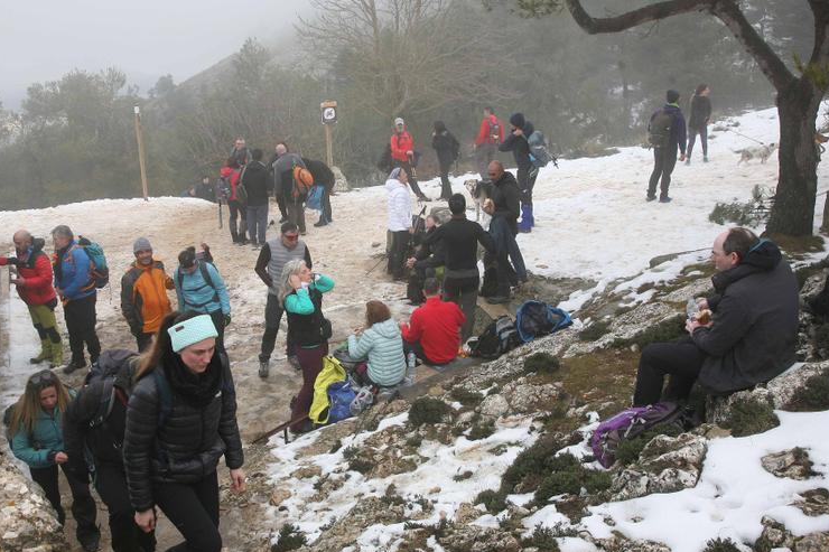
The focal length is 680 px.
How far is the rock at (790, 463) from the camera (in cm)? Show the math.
Edge pixels: (763, 468), (810, 457)
Real span ≈ 25.2 cm
Span in the image = √((810 − 763)² + (468 − 457)²) = 48 px
Distance = focal length × real span ÷ span in the image = 680 × 25.2 ÷ 48 = 357.0 cm
